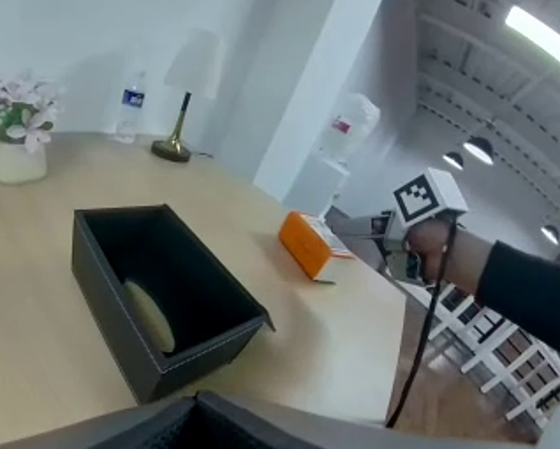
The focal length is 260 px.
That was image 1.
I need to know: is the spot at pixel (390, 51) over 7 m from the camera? no
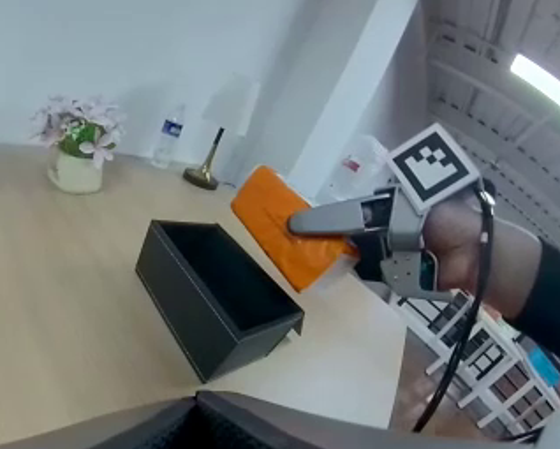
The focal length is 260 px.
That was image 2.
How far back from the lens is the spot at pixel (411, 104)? 3.562 m.
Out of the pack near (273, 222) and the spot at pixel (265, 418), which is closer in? It looks like the spot at pixel (265, 418) is nearer.
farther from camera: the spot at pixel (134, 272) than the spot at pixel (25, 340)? yes
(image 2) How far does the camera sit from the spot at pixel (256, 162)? The depth is 1.360 m.
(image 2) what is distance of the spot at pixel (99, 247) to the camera 0.335 m, roughly.
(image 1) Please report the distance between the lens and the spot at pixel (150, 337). I'd say 0.168 m.
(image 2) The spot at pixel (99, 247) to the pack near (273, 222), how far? Looks like 0.264 m.
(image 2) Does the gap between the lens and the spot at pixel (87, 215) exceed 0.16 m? yes
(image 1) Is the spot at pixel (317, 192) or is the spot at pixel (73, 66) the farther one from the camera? The spot at pixel (317, 192) is the more distant one.
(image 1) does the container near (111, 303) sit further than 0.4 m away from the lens no
